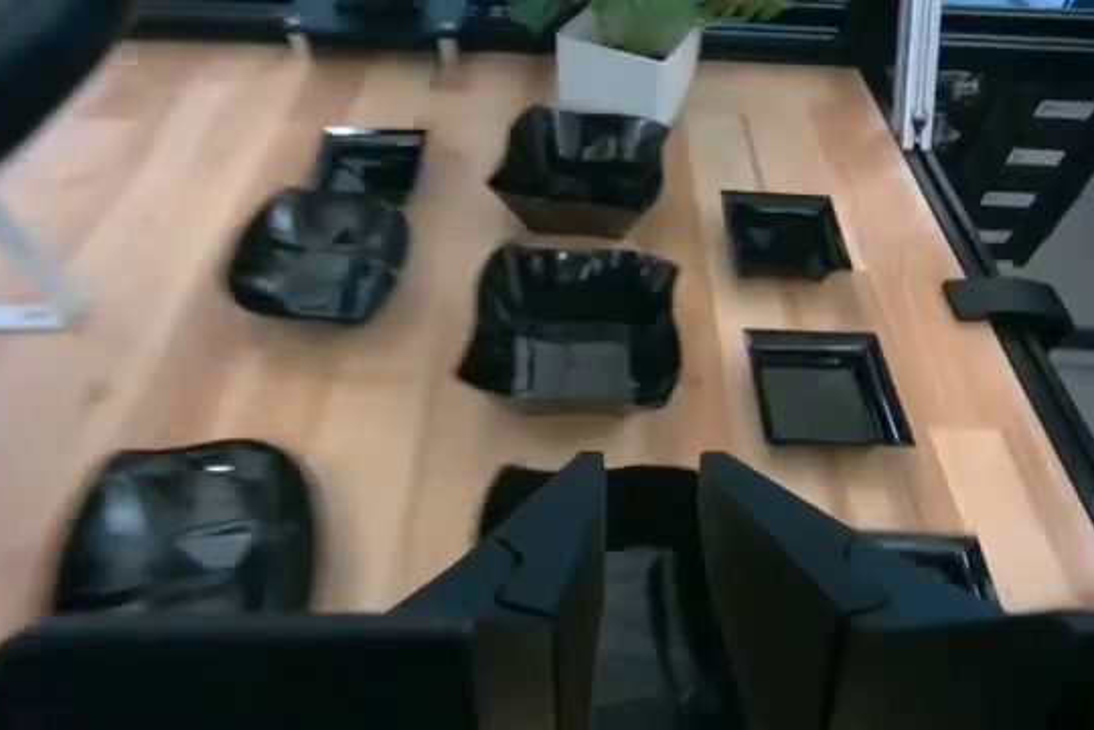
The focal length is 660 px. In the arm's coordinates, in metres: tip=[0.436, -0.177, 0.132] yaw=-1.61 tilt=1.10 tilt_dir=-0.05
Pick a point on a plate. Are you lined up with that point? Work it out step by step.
Plate: at (641, 505)
Going straight down, the gripper lands at: (623, 724)
Offset right in the image ≈ 0.007 m
Offset up in the image ≈ 0.069 m
Image right, in the arm's axes = (cos(yaw), sin(yaw)) = (cos(-1.61), sin(-1.61)) = (-0.039, -0.999)
Image up, in the arm's axes = (-sin(yaw), cos(yaw)) = (0.999, -0.039)
Move = offset right · image right + offset up · image up = 0.007 · (-0.039, -0.999) + 0.069 · (0.999, -0.039) = (0.069, -0.010) m
New position = tip + move = (0.436, -0.177) + (0.069, -0.010) = (0.505, -0.187) m
Distance to move = √(0.069² + (-0.010)²) = 0.070 m
Lined up (within 0.02 m)? 0.070 ≥ 0.02, so no
